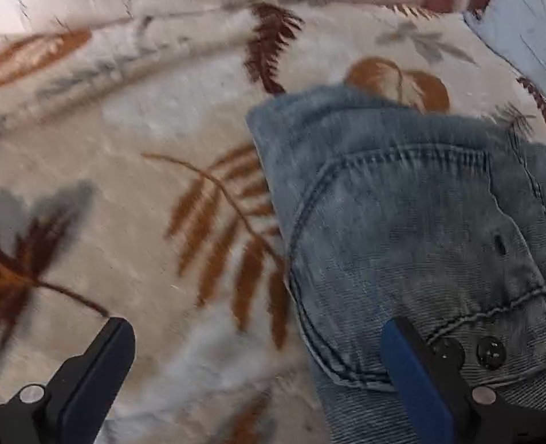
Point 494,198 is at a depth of 6.1 inches.
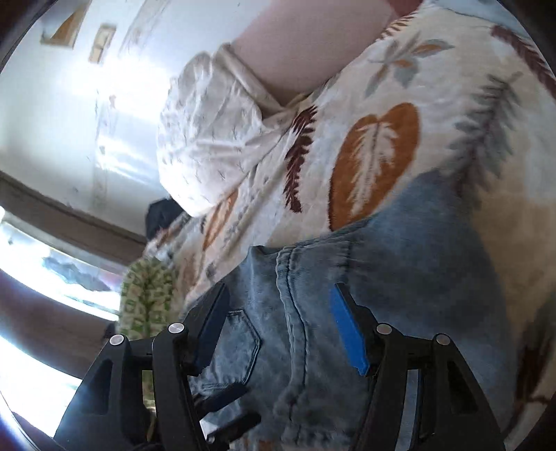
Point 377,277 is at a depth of 4.9 inches.
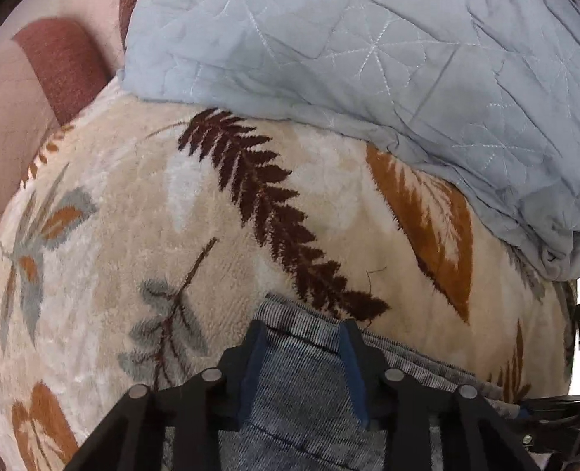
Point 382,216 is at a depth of 6.6 inches.
